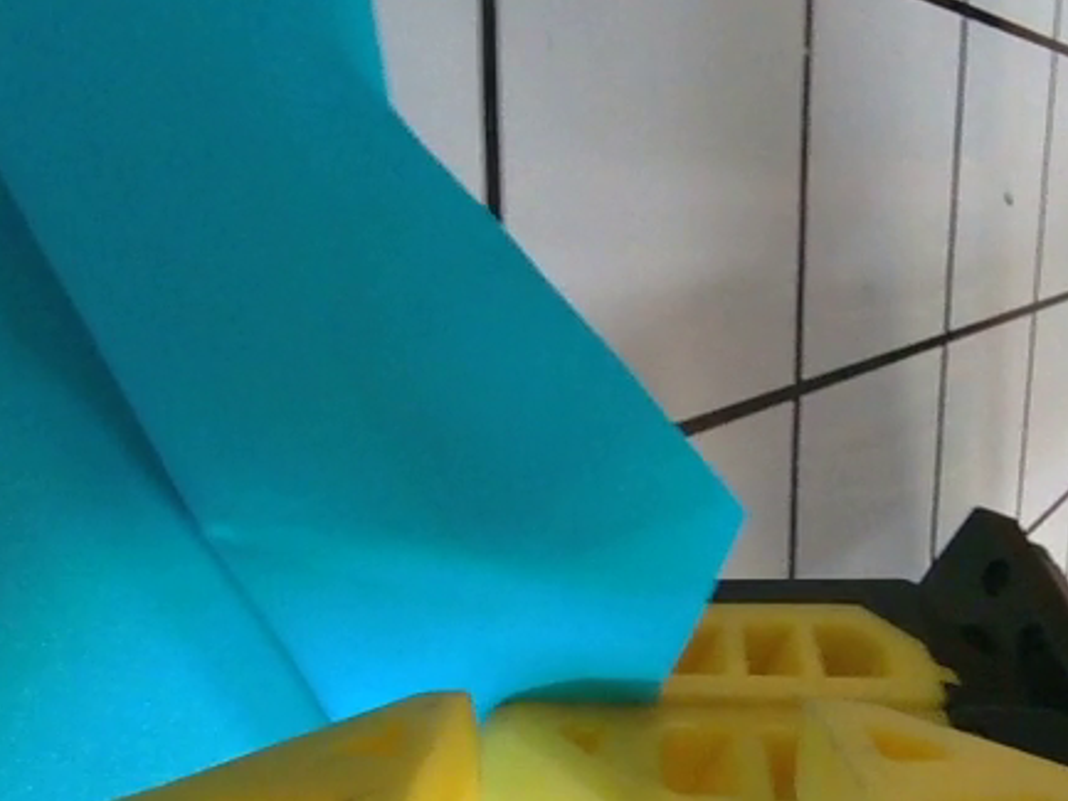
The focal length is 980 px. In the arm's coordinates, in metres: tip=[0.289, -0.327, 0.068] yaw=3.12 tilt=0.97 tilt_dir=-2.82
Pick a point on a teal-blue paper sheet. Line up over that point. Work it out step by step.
Teal-blue paper sheet: at (430, 481)
Where the gripper would land: (329, 625)
Error right in the picture ≈ 0.007 m
Error up in the picture ≈ 0.019 m
Picture right, in the arm's axes = (cos(yaw), sin(yaw)) = (cos(3.12), sin(3.12)) = (-1.000, 0.022)
Picture up, in the arm's axes = (-sin(yaw), cos(yaw)) = (-0.022, -1.000)
Move = error right * picture right + error up * picture up = 0.007 * (-1.000, 0.022) + 0.019 * (-0.022, -1.000) = (-0.007, -0.019) m
Goal = tip + move = (0.289, -0.327) + (-0.007, -0.019) = (0.282, -0.346) m
Distance to move = sqrt((-0.007)^2 + (-0.019)^2) = 0.02025 m
Lined up already (within 0.02 m)? 0.02025 >= 0.02, so no
